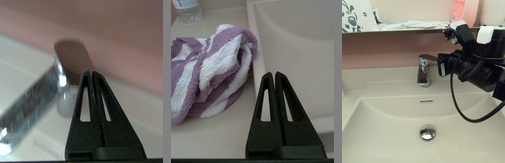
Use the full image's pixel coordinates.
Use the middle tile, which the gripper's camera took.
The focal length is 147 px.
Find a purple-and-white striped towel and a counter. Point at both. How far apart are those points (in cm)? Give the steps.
Purple-and-white striped towel: at (206, 72), depth ≈ 15.2 cm
Counter: at (183, 140), depth ≈ 19.3 cm
Gap across the image ≈ 9.8 cm
Depth gap = 19.3 - 15.2 = 4.1 cm
Straight-line distance = √(gap across the image² + depth gap²) = √(9.8² + 4.1²) = 10.6 cm
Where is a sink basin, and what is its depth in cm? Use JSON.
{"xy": [319, 74], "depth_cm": 32.0}
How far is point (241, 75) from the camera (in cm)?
18.4
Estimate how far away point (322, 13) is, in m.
0.38
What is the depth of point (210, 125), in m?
0.20
